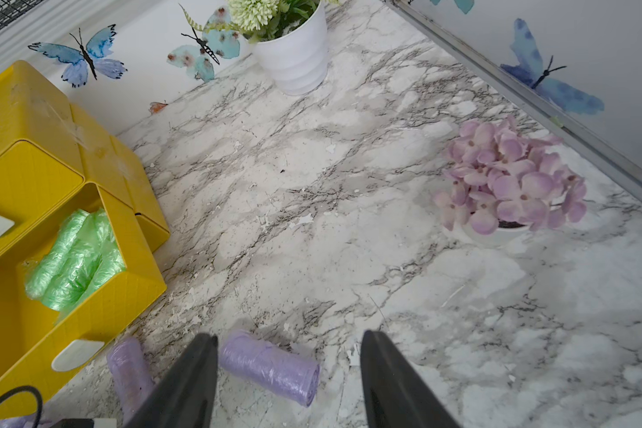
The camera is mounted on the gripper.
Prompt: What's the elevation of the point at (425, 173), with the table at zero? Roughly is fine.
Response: 0 centimetres

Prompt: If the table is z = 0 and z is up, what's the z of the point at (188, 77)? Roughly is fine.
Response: 2 centimetres

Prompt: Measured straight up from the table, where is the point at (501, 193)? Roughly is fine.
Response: 10 centimetres

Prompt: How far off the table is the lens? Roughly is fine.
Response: 34 centimetres

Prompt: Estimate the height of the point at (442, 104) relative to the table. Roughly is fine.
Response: 0 centimetres

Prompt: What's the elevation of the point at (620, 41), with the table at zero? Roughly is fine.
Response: 5 centimetres

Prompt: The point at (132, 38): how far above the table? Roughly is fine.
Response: 13 centimetres

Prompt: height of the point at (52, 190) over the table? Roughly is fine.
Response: 17 centimetres

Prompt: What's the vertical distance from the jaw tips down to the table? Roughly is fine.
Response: 24 centimetres

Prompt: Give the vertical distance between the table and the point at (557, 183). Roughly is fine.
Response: 11 centimetres

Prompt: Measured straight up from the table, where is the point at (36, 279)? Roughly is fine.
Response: 12 centimetres

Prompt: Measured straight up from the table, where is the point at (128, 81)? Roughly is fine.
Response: 8 centimetres

